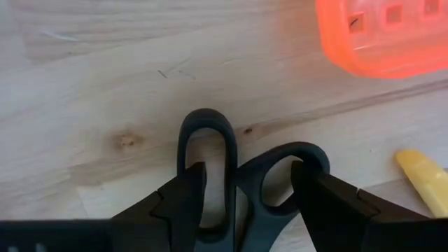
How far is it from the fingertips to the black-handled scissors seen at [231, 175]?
0.9 cm.
